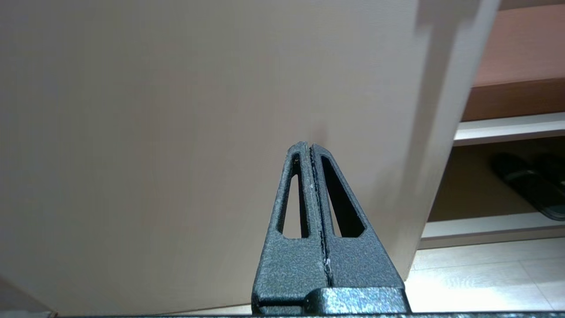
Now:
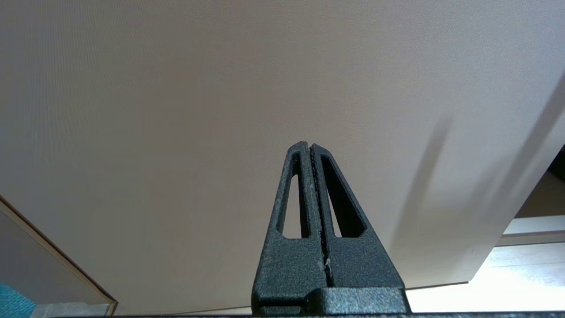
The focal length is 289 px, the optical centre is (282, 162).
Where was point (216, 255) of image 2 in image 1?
[140, 258]
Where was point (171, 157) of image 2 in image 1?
[67, 164]
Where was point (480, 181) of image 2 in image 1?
[378, 185]
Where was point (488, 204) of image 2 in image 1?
[394, 207]
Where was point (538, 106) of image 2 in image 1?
[409, 113]
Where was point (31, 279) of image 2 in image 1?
out of view
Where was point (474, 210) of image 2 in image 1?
[381, 212]
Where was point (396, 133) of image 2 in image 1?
[277, 139]
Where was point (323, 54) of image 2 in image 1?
[182, 67]
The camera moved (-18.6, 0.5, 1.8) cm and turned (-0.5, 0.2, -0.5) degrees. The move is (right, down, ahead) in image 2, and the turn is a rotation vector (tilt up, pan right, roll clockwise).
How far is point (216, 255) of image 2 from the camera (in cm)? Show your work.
In image 1: (140, 258)
Lens distortion: small
With the camera's turn undone = (140, 258) rotated by (0.5, -0.2, 0.5) degrees = (138, 254)
Disparity in x = 138 - 216 = -78 px
Pixels from centre = 138 - 282 = -144 px
Depth = (focal length × move right - pixels from centre × move ahead) / disparity = (289 × (-18.6) - (-144) × 1.8) / (-78) = (-5375.4 - (-259.2)) / (-78) = -5116.2 / (-78) = 65.6 cm
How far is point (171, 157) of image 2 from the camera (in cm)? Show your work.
In image 1: (67, 164)
Lens distortion: small
With the camera's turn undone = (67, 164) rotated by (0.5, -0.2, 0.5) degrees = (65, 160)
Disparity in x = 65 - 171 = -106 px
Pixels from centre = 65 - 282 = -217 px
Depth = (focal length × move right - pixels from centre × move ahead) / disparity = (289 × (-18.6) - (-217) × 1.8) / (-106) = (-5375.4 - (-390.6)) / (-106) = -4984.8 / (-106) = 47.0 cm
